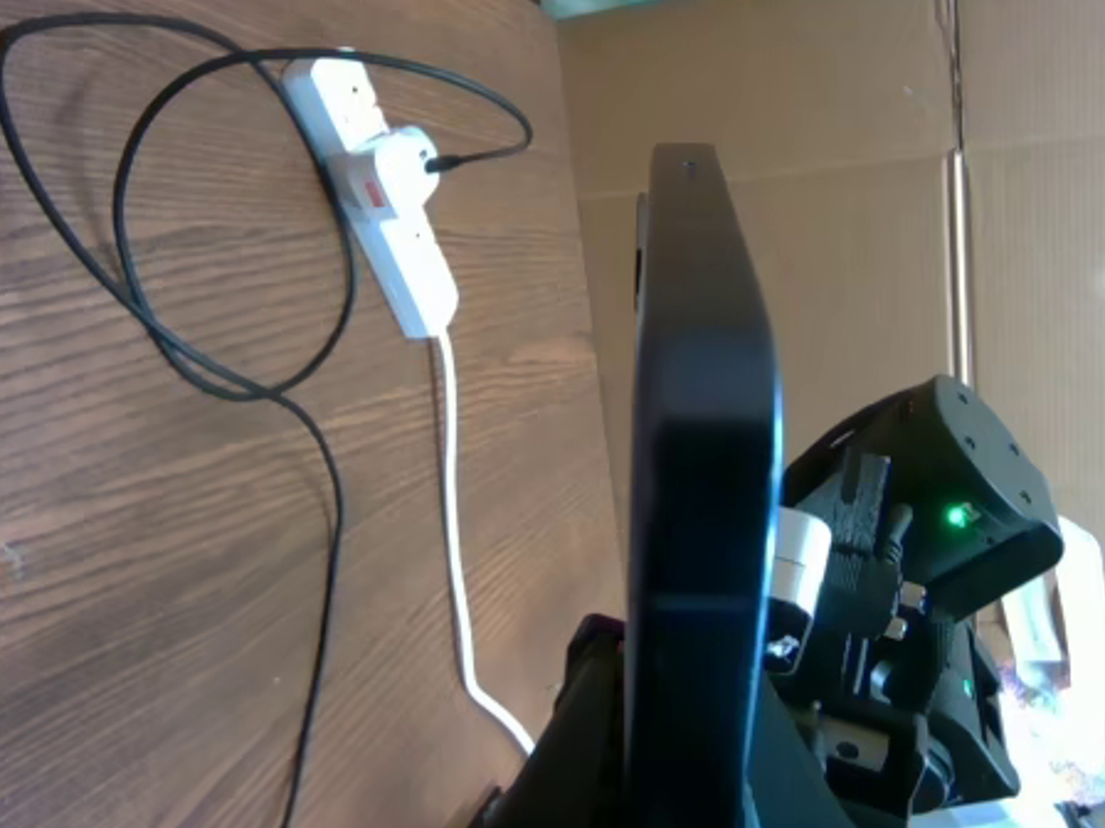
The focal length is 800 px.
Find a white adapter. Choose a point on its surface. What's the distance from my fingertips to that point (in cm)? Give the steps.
Where the fingertips would meet: pixel (630, 699), depth ≈ 9.5 cm
White adapter: pixel (376, 156), depth ≈ 50.7 cm
Ahead = object depth - fingertip depth = 50.7 - 9.5 = 41.2 cm
Right of the fingertips ≈ -16.5 cm
Down from the fingertips ≈ -19.8 cm
Straight-line distance = sqrt(ahead^2 + right^2 + down^2) = sqrt(41.2^2 + (-16.5)^2 + (-19.8)^2) = 48.6 cm
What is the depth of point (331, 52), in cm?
51.1
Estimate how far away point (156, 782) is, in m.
0.388
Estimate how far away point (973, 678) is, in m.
0.313
